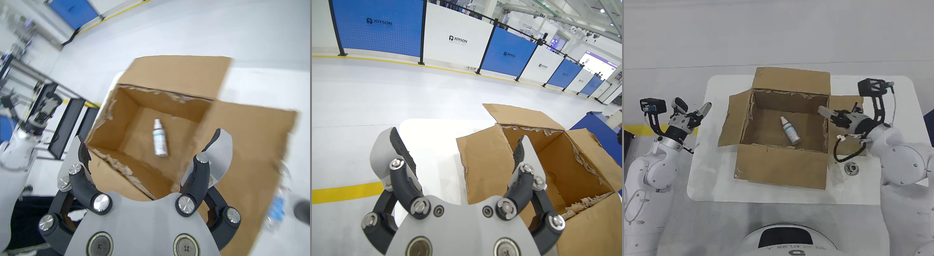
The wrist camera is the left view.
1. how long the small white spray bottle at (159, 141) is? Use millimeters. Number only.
128
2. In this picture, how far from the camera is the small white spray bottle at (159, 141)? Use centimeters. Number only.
37.6
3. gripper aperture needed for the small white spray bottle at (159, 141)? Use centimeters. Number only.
4.1
